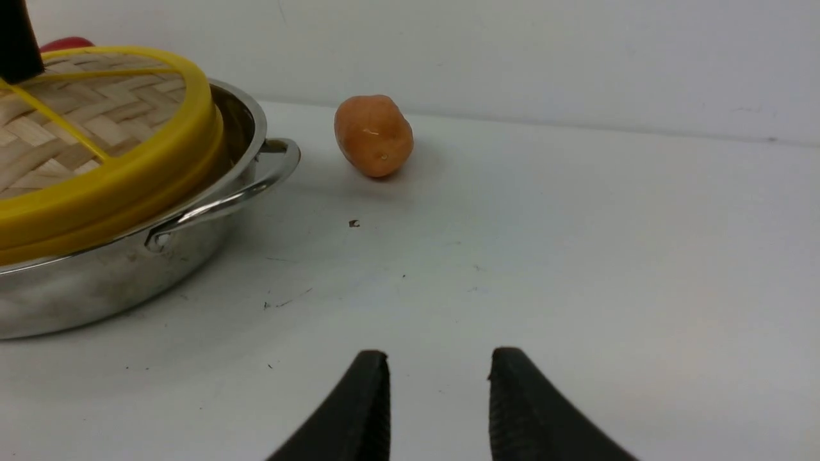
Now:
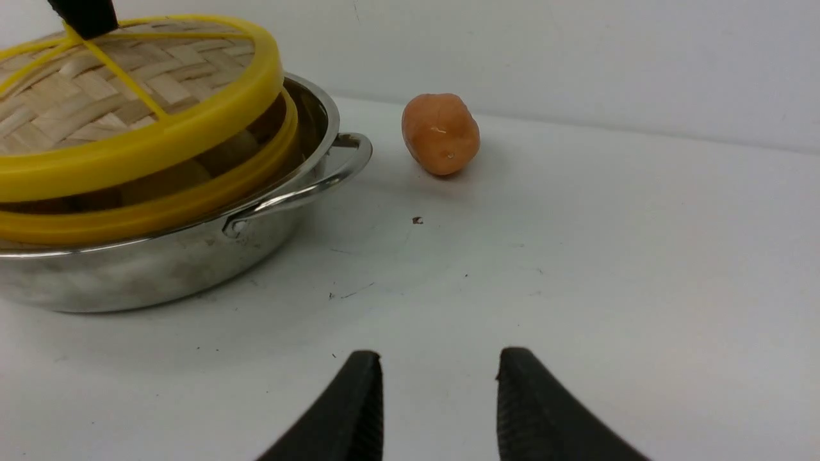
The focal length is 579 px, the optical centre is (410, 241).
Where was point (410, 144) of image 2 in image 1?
[344, 146]
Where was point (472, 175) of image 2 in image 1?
[408, 175]
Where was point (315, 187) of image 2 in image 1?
[241, 194]
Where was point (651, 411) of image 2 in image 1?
[586, 399]
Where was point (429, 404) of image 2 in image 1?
hidden
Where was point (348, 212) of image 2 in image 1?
[282, 219]
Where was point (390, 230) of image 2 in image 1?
[326, 235]
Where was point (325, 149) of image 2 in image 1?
[253, 155]
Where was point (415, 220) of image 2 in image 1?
[351, 223]
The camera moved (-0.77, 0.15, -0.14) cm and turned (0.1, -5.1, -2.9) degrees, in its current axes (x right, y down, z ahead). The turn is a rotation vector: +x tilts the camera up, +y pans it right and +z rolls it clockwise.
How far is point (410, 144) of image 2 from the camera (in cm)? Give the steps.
Same point in image 1: (344, 146)
Lens distortion: small
Corrected for the turn = (344, 146) rotated by (-0.1, 5.1, 2.9) degrees = (401, 146)
Shift in x = 401 - 410 = -9 px, too small to triangulate
Depth by eye: about 43.0 cm
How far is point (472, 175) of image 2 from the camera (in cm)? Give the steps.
Same point in image 1: (408, 175)
Lens distortion: small
Corrected for the turn = (408, 175) rotated by (-0.1, 5.1, 2.9) degrees = (463, 177)
Shift in x = 463 - 472 = -9 px, too small to triangulate
Depth by eye: about 45.0 cm
